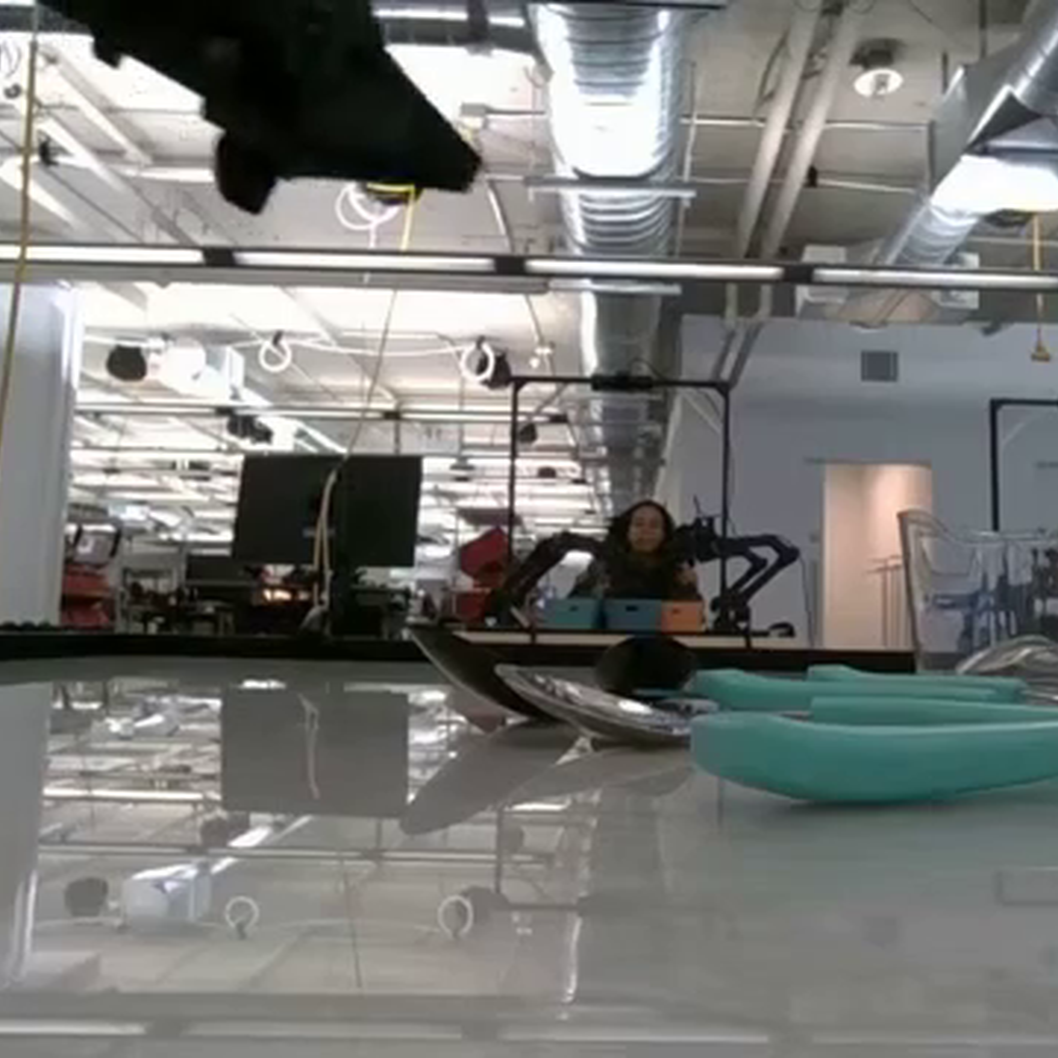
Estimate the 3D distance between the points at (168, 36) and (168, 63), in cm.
1.2
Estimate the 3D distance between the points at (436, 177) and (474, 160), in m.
0.018
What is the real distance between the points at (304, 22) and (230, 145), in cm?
14.4
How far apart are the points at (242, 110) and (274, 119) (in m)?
0.047
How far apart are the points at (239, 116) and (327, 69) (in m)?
0.098
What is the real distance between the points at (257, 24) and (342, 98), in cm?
6.2
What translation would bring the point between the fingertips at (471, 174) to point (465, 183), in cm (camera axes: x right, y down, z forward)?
-0.3, 0.3, 0.1
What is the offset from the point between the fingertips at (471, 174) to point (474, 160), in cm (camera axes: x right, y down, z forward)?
0.3, -0.3, -0.7
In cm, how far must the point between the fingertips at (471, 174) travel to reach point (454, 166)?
1.4
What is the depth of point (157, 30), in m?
0.345
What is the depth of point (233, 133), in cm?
42.0
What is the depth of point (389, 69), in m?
0.376
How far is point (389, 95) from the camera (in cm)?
38.0
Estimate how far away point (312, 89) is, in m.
0.345
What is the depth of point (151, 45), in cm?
35.0
